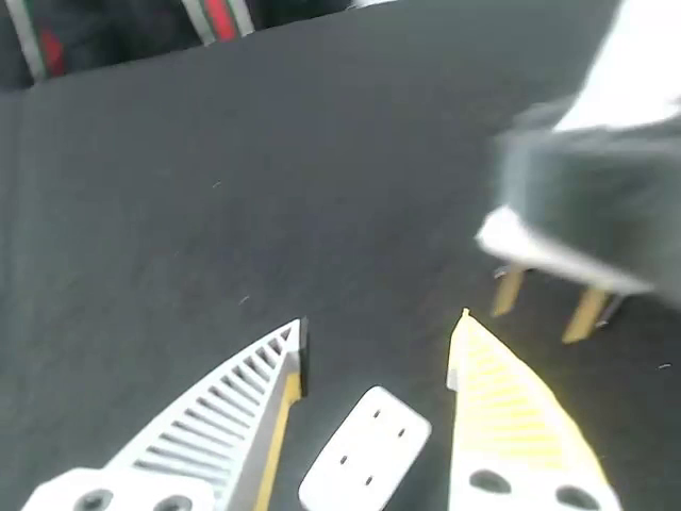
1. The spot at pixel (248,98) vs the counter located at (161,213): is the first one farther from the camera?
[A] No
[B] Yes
B
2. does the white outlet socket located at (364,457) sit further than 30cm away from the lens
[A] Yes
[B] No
B
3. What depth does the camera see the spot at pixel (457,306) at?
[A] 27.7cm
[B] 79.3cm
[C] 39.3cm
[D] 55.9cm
A
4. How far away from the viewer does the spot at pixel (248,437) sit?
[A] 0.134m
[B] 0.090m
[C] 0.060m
B
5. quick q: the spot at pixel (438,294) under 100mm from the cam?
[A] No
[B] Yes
A
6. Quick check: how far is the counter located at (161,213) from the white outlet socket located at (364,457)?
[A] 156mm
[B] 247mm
B
